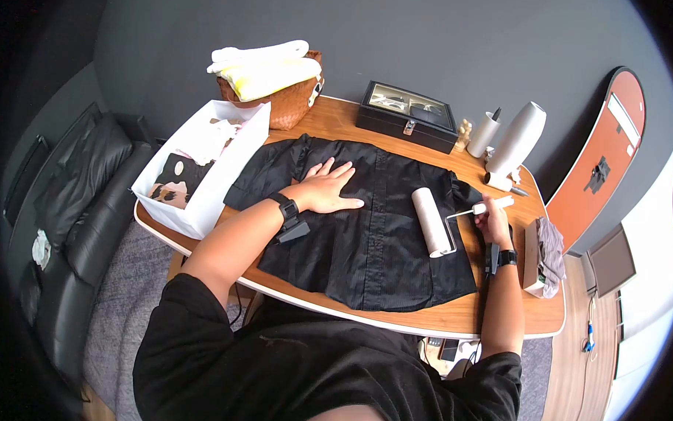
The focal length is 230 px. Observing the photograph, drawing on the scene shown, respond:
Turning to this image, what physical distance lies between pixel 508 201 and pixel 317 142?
0.522 metres

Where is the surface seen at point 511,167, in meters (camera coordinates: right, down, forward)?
(0.625, -0.149, 0.621)

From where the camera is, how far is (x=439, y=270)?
43.4cm

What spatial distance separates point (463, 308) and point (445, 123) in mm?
598

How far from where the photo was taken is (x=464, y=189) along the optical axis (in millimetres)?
549

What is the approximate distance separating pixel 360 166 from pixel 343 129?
165mm

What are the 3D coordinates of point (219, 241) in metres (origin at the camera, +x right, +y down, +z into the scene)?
(-0.197, 0.053, 0.344)

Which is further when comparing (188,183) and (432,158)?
(432,158)

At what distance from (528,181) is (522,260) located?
39.8cm

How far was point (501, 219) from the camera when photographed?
0.418 meters

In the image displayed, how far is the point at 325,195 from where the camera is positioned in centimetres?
46.8

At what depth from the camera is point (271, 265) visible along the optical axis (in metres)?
0.413

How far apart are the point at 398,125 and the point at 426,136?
0.331 feet

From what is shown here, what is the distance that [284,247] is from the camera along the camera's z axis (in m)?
0.436

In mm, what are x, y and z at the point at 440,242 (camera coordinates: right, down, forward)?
(217, 68, 437)

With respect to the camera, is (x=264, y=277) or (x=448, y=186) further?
(x=448, y=186)

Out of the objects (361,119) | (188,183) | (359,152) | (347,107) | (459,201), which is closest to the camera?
(188,183)

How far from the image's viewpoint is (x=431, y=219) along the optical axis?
46.2 centimetres

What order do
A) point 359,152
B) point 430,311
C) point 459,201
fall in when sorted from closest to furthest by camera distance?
point 430,311
point 459,201
point 359,152

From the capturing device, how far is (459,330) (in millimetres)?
358

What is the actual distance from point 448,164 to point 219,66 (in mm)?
704

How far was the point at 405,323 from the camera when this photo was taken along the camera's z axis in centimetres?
36.5
